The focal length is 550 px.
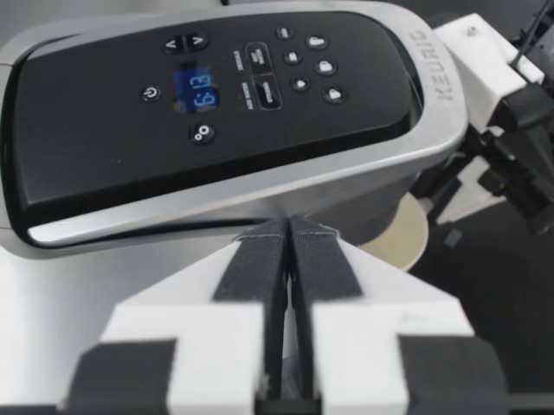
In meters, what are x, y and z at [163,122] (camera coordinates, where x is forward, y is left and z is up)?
(0.231, 0.055, 0.035)

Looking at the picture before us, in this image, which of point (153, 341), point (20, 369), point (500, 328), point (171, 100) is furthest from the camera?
point (500, 328)

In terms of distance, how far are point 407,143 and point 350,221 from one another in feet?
0.17

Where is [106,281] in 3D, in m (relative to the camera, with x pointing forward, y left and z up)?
(0.206, 0.070, -0.029)

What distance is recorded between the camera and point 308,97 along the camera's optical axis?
237mm

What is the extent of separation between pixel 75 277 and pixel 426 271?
0.36 m

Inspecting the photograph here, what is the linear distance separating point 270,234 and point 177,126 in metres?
0.14

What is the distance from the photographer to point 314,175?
8.87 inches

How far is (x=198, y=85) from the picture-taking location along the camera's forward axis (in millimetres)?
239

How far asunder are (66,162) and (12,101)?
1.94 inches

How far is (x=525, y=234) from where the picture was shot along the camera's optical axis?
0.51 m

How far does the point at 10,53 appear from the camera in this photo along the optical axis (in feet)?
0.86

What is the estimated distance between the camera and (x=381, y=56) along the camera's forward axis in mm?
253

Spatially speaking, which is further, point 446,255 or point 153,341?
point 446,255

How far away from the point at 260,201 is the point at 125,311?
15.9 centimetres

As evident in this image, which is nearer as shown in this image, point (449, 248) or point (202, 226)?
point (202, 226)

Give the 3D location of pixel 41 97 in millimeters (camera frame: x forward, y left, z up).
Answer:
(242, 111, 47)

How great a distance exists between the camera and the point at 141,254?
21.1cm

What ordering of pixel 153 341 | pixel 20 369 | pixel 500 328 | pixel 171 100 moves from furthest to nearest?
1. pixel 500 328
2. pixel 171 100
3. pixel 20 369
4. pixel 153 341

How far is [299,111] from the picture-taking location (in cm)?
23.3

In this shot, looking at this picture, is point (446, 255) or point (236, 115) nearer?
point (236, 115)

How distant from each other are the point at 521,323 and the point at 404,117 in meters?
0.31

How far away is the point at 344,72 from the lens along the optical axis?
24.5 centimetres
